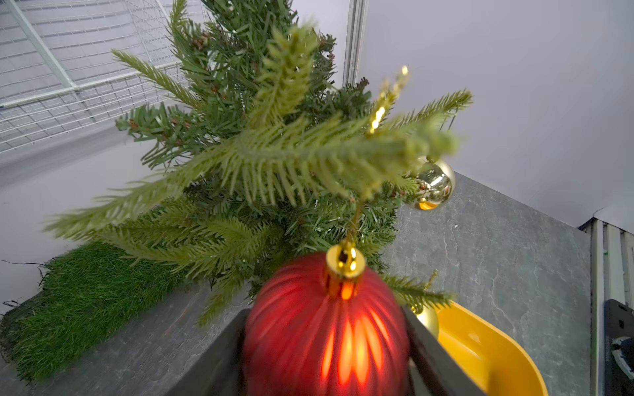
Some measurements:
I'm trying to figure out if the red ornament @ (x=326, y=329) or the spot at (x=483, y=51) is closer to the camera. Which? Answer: The red ornament @ (x=326, y=329).
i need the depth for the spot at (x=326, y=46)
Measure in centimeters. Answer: Around 16.4 centimeters.
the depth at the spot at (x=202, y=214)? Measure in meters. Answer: Around 0.174 meters.
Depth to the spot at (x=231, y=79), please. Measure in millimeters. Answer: Around 146 millimeters.
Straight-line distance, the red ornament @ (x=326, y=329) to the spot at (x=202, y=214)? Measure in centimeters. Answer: Around 14.7 centimeters.
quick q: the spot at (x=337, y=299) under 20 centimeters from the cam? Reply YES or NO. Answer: YES.
